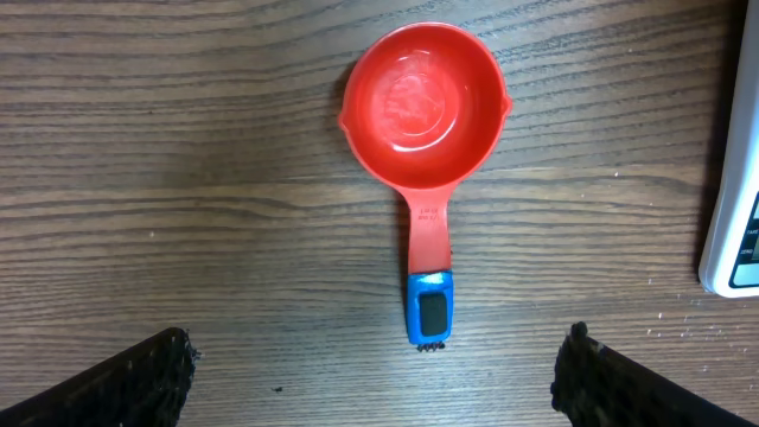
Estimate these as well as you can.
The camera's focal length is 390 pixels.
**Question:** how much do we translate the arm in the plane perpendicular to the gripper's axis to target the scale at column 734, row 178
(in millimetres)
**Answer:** right 166 / up 9

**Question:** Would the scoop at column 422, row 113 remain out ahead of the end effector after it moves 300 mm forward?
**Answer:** No

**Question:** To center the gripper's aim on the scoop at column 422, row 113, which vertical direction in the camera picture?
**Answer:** up

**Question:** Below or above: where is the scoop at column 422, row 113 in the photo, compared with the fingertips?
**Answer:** Above

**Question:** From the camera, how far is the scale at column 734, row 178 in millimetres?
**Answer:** 178

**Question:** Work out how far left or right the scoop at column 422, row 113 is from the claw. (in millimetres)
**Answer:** right 20

